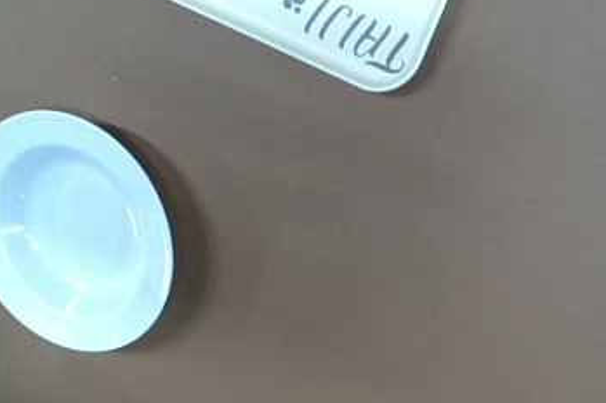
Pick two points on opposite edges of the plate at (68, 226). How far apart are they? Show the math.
True size ≈ 22.0 cm
Opposite edges: (11, 117), (125, 345)
Size in the image = √((125 − 11)² + (345 − 117)²) = 255 px
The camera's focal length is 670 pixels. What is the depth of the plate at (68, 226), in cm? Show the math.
Distance = focal length × true size / size in the image = 670 × 22.0 / 255 = 57.8 cm
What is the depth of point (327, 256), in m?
0.547
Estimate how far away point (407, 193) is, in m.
0.510
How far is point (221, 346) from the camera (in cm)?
60.7
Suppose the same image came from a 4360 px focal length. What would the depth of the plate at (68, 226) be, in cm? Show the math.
Distance = focal length × true size / size in the image = 4360 × 22.0 / 255 = 376.2 cm
